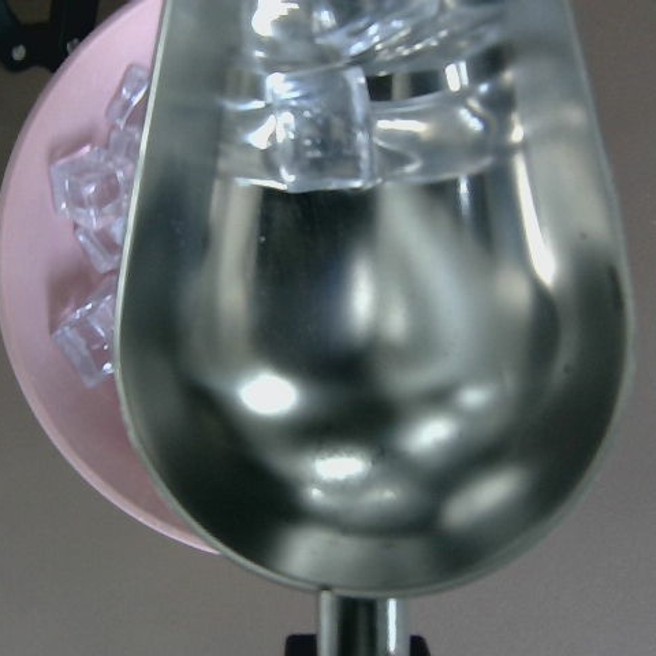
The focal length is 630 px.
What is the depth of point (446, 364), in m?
0.139
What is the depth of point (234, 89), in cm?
14.6
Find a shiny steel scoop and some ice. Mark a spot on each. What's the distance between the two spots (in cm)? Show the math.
Shiny steel scoop: pixel (371, 379), depth ≈ 14.0 cm
Ice: pixel (321, 146), depth ≈ 14.5 cm
Offset across the image ≈ 5.4 cm
Depth offset = 14.5 - 14.0 = 0.5 cm
Straight-line distance = √(offset across the image² + depth offset²) = √(5.4² + 0.5²) = 5.4 cm
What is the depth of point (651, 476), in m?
0.276
